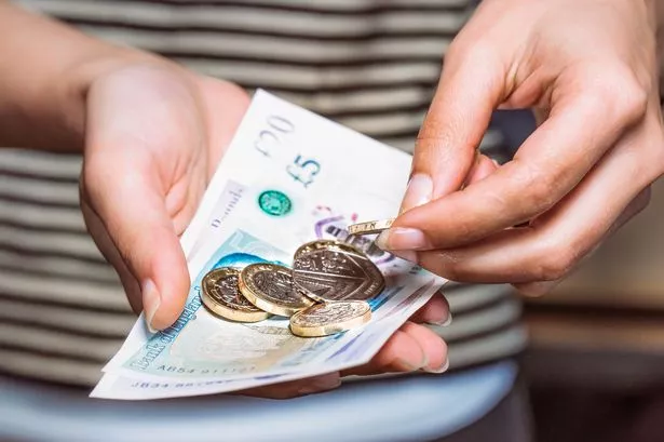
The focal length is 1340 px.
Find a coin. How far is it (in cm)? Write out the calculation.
Pixel: (335, 272)
Opposite edges: (293, 262), (384, 283)
Size in pixels = √((384 − 293)² + (283 − 262)²) = 93 px
Physical size ≈ 2.7 cm
Depth = focal length × physical size ÷ size in pixels = 1340 × 2.7 ÷ 93 = 38.9 cm
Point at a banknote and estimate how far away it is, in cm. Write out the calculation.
Pixel: (268, 224)
Opposite edges: (174, 396), (362, 136)
Size in pixels = √((362 − 174)² + (396 − 136)²) = 321 px
Physical size ≈ 9.4 cm
Depth = focal length × physical size ÷ size in pixels = 1340 × 9.4 ÷ 321 = 39.2 cm
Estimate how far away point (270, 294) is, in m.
0.360
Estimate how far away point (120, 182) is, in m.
0.351
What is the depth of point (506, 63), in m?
0.352
